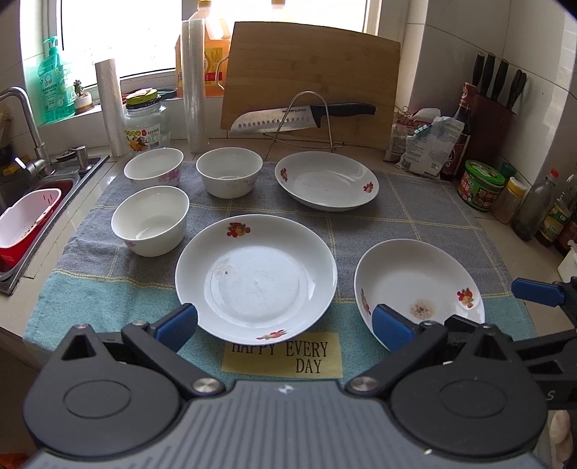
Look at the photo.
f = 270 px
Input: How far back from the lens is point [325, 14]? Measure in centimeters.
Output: 51.4 cm
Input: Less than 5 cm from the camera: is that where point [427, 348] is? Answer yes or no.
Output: no
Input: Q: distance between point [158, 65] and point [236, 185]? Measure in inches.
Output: 21.4 in
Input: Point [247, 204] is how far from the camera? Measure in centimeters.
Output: 42.6 cm
